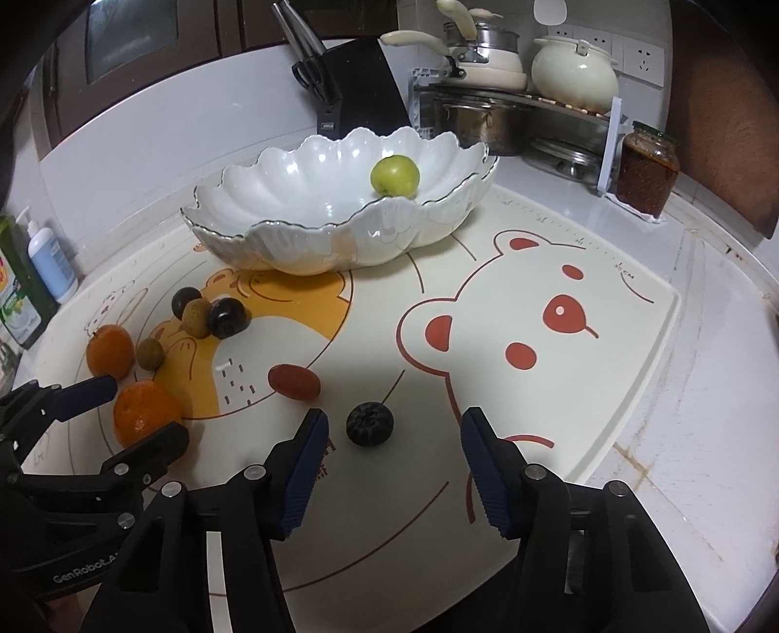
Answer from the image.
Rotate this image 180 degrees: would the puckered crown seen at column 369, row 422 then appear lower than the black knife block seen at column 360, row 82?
no
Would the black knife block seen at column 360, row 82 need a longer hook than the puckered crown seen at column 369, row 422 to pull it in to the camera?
yes
